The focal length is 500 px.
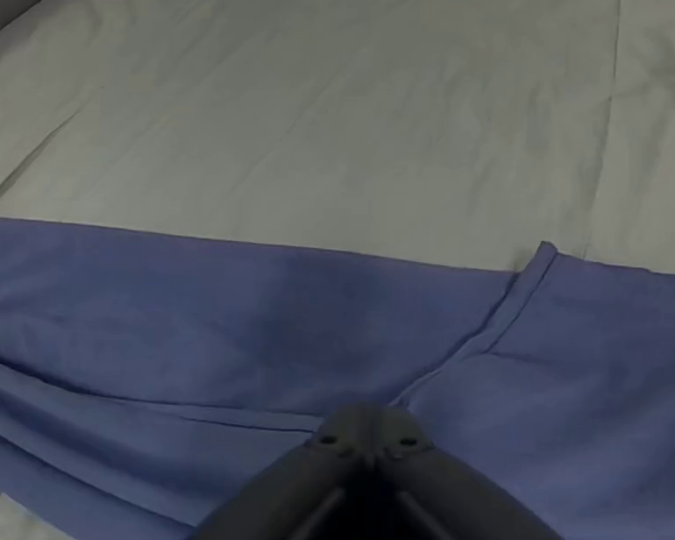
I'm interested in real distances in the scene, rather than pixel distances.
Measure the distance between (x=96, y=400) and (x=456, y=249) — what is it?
21.1 centimetres

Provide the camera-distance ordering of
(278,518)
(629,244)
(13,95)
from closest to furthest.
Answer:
(278,518), (629,244), (13,95)

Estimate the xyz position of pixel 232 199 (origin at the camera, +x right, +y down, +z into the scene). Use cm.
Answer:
(-7.1, -4.7, 33.0)

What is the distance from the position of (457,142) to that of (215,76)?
9.68 inches

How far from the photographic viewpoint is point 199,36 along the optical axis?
0.50 metres

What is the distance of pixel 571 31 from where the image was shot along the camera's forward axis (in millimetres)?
383

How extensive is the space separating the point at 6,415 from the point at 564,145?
0.39 m

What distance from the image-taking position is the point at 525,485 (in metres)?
0.17

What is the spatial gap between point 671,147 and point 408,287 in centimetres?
21.5

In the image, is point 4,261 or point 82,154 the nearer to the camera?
point 4,261

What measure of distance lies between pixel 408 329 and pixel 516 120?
0.18m

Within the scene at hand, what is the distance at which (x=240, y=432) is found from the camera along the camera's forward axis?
218 mm

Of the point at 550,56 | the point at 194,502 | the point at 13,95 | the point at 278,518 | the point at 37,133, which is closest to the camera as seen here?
the point at 278,518

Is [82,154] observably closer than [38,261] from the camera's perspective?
No

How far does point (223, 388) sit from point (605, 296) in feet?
0.63

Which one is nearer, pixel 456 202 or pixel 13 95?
pixel 456 202

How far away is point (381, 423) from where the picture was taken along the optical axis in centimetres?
10.0

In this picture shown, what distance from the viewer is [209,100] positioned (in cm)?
41.3

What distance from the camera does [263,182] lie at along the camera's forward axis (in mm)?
334

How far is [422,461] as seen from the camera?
0.276 feet

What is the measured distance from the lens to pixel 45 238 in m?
0.32

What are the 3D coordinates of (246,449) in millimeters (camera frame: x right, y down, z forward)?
(-40, 79, 211)

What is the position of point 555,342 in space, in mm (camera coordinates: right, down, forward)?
(99, 35, 214)
